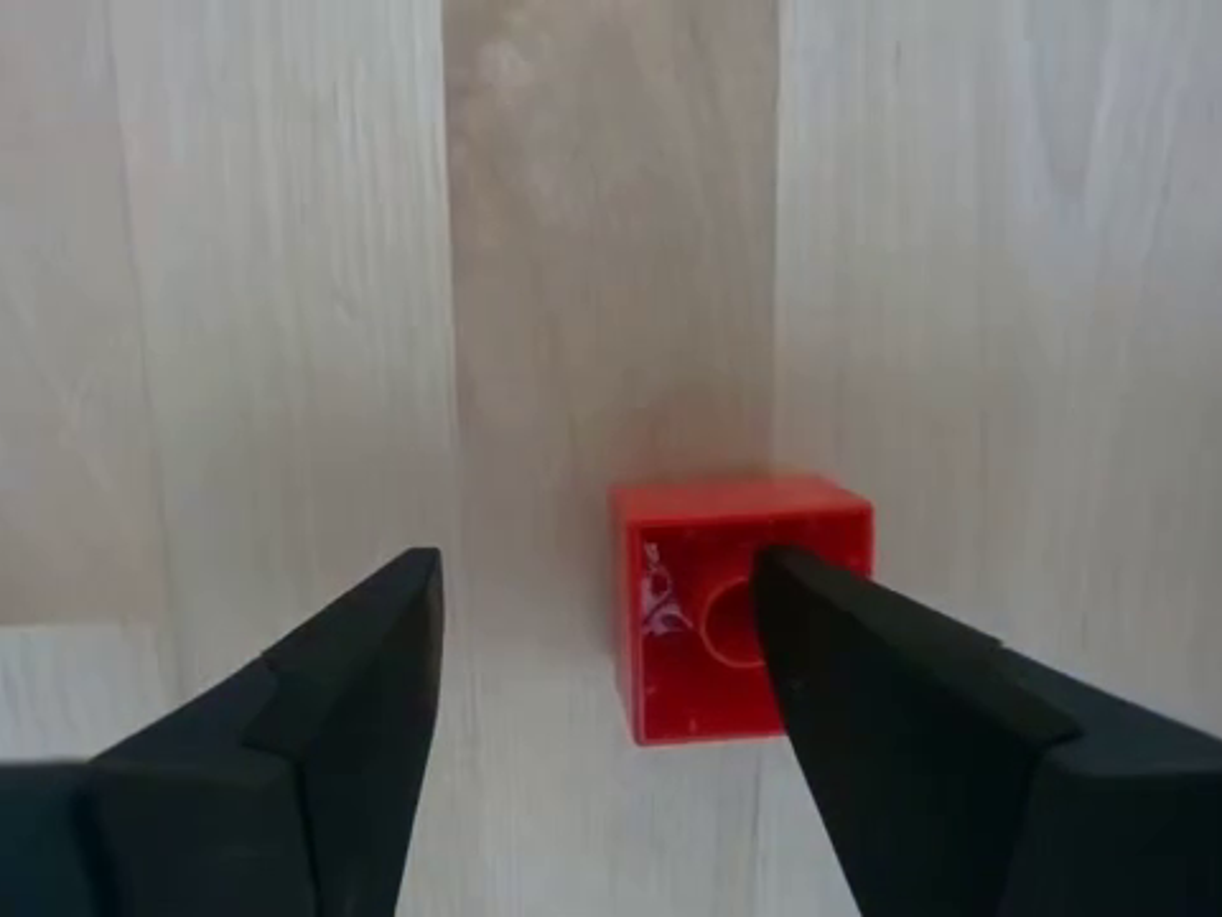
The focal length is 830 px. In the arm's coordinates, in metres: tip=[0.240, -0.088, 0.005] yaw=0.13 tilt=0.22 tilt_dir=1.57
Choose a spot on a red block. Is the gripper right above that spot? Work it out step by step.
Red block: at (744, 607)
Spot straight below the gripper: (583, 554)
Gap right in the picture ≈ 0.021 m
Gap up in the picture ≈ -0.004 m
Picture right, in the arm's axes = (cos(yaw), sin(yaw)) = (cos(0.13), sin(0.13)) = (0.992, 0.130)
Picture up, in the arm's axes = (-sin(yaw), cos(yaw)) = (-0.130, 0.992)
Move = gap right × picture right + gap up × picture up = 0.021 × (0.992, 0.130) + (-0.004) × (-0.130, 0.992) = (0.021, -0.001) m
Target = tip + move = (0.240, -0.088) + (0.021, -0.001) = (0.261, -0.089) m
Length of the move = √(0.021² + (-0.001)²) = 0.021 m
Lined up (within 0.02 m)? 0.021 ≥ 0.02, so no
